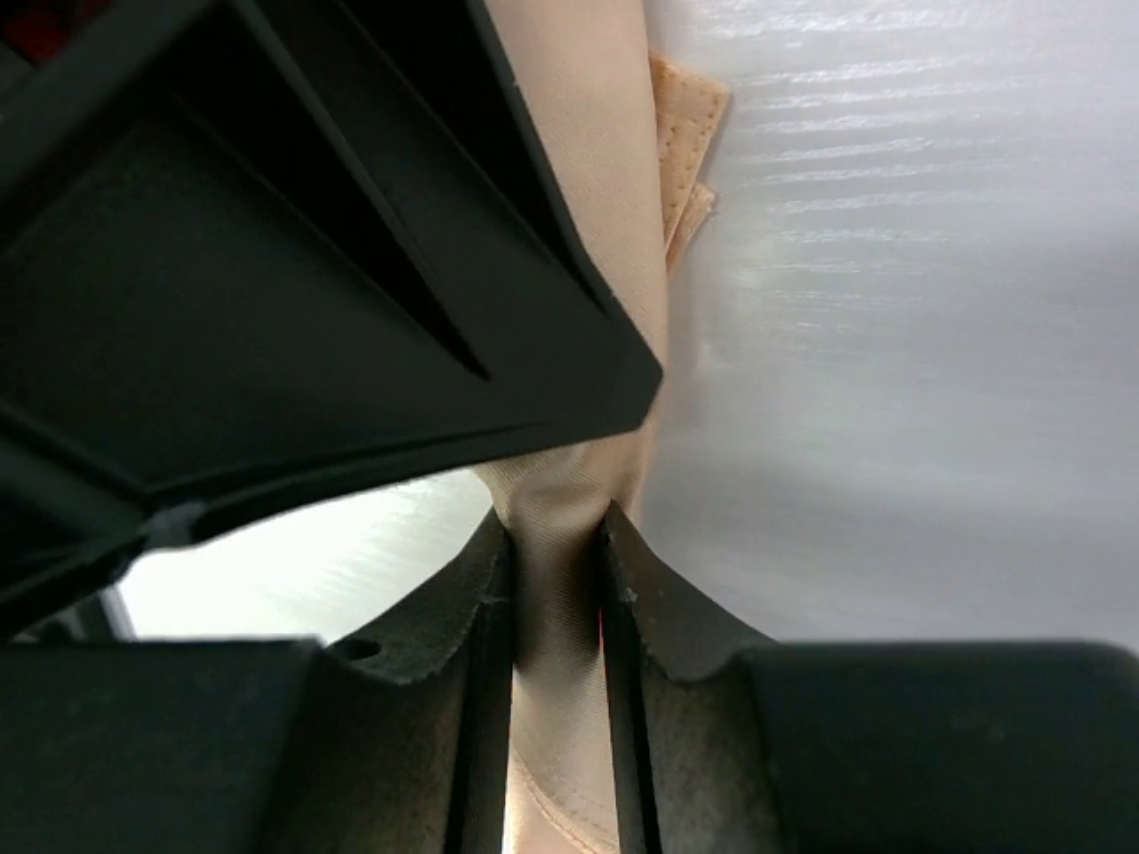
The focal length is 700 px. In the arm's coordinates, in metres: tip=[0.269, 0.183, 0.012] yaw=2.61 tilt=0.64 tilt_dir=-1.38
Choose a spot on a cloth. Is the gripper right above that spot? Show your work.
Cloth: pixel (579, 52)
Where the gripper would land: (573, 509)
Error right in the image ≈ 0.007 m
Error up in the image ≈ 0.089 m
Image right, in the arm's axes = (cos(yaw), sin(yaw)) = (cos(2.61), sin(2.61)) = (-0.862, 0.507)
Image up, in the arm's axes = (-sin(yaw), cos(yaw)) = (-0.507, -0.862)
Move = error right · image right + error up · image up = 0.007 · (-0.862, 0.507) + 0.089 · (-0.507, -0.862) = (-0.051, -0.073) m
Goal = tip + move = (0.269, 0.183) + (-0.051, -0.073) = (0.218, 0.110) m
Length of the move = √((-0.051)² + (-0.073)²) = 0.089 m
Lined up (within 0.02 m)? 0.089 ≥ 0.02, so no
